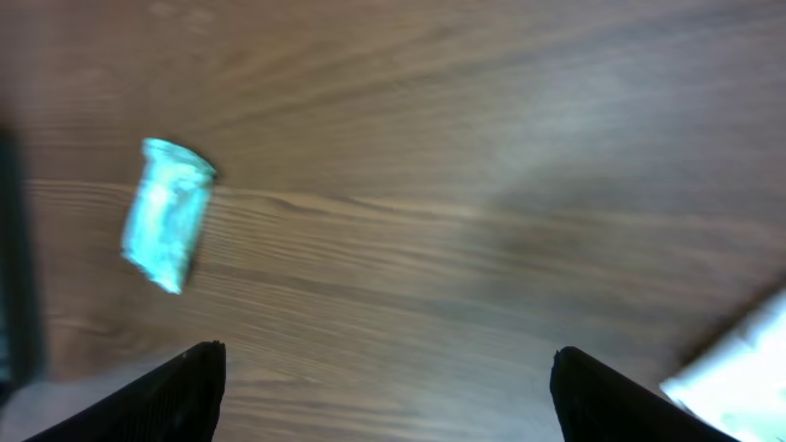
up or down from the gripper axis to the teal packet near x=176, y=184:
down
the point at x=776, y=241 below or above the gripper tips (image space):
above
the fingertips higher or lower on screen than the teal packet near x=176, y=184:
lower
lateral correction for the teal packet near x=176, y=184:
left
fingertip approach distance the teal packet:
25.7 centimetres
